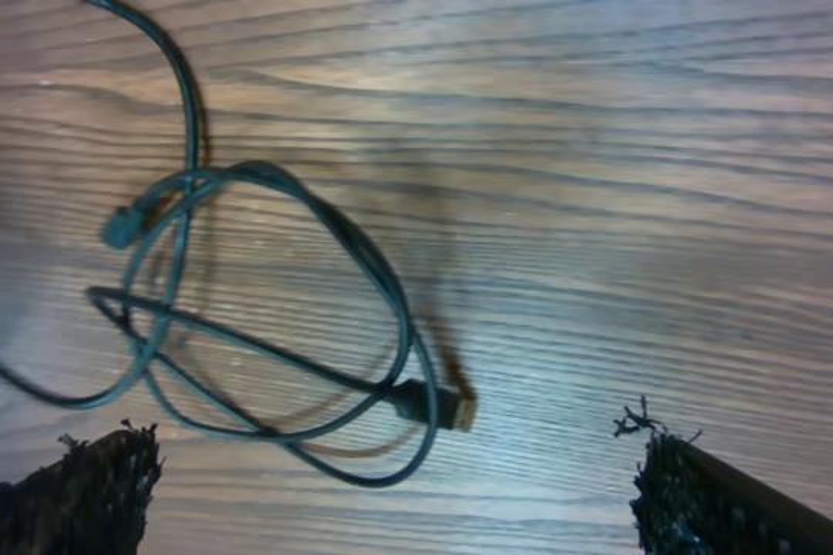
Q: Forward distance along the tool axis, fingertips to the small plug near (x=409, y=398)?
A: 93 mm
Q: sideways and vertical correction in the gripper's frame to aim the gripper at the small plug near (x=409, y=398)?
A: right: 2 mm, then down: 59 mm
